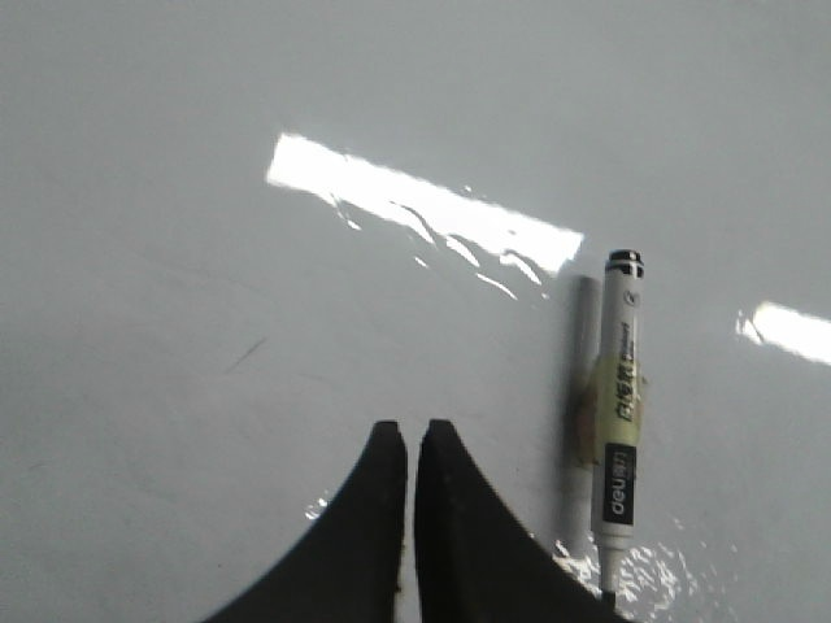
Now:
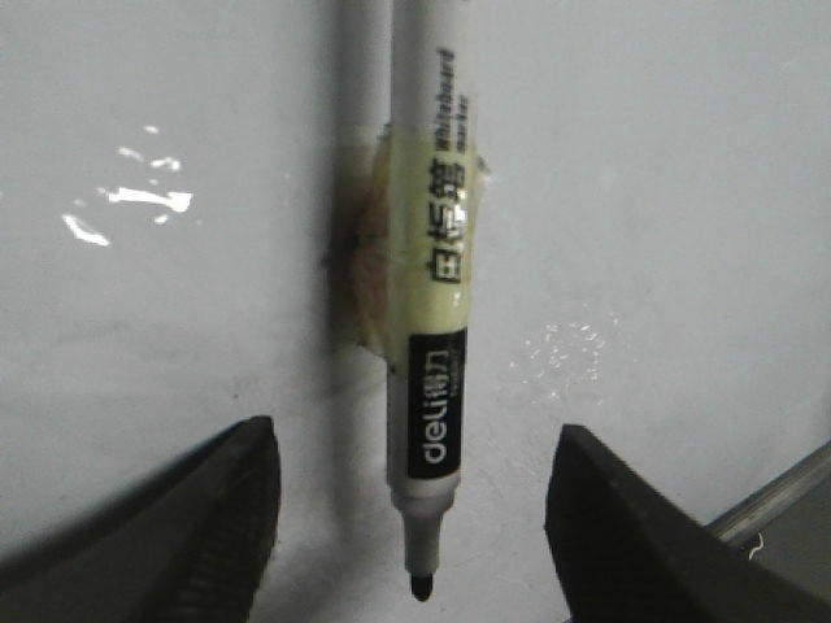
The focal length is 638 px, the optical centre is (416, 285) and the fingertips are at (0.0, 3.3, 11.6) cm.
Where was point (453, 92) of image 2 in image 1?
[628, 339]
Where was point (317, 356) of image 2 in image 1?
[556, 465]
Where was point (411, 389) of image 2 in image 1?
[606, 471]
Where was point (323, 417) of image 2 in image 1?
[557, 502]
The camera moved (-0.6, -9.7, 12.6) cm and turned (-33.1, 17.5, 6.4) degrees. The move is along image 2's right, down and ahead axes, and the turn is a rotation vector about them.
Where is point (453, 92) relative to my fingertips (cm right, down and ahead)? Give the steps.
Same point in image 1: (628, 339)
Lens distortion: small
Without the rotation = (628, 339) rotated by (33.1, -17.5, -6.4) degrees = (418, -68)
Shift in y = -68 - 92 = -160 px
Pixels from centre = -68 - 285 = -353 px
Depth = (focal length * move down - pixels from centre * move ahead) / shift = (638 * (-9.7) - (-353) * 12.6) / (-160) = (-6188.6 - (-4447.8)) / (-160) = -1740.8 / (-160) = 10.9 cm
Right of the camera = (x - centre x) * depth / focal length = (453 - 416) * 10.9 / 638 = 0.6 cm
Down from the camera = (y - centre y) * depth / focal length = (92 - 285) * 10.9 / 638 = -3.3 cm
From the fingertips = (right, down, depth) - fingertips = (0.6, -3.3, 10.9) - (0.0, 3.3, 11.6) = (0.6, -6.6, -0.7) cm
Would the fingertips close on that exact spot? no
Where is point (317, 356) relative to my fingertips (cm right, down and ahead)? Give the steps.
Same point in image 1: (556, 465)
Lens distortion: small
Without the rotation = (556, 465) rotated by (33.1, -17.5, -6.4) degrees = (352, 78)
Shift in y = 78 - 356 = -278 px
Pixels from centre = 78 - 285 = -207 px
Depth = (focal length * move down - pixels from centre * move ahead) / shift = (638 * (-9.7) - (-207) * 12.6) / (-278) = (-6188.6 - (-2608.2)) / (-278) = -3580.4 / (-278) = 12.9 cm
Right of the camera = (x - centre x) * depth / focal length = (317 - 416) * 12.9 / 638 = -2.0 cm
Down from the camera = (y - centre y) * depth / focal length = (356 - 285) * 12.9 / 638 = 1.4 cm
From the fingertips = (right, down, depth) - fingertips = (-2.0, 1.4, 12.9) - (0.0, 3.3, 11.6) = (-2.0, -1.9, 1.3) cm
Would the fingertips close on that exact spot? no
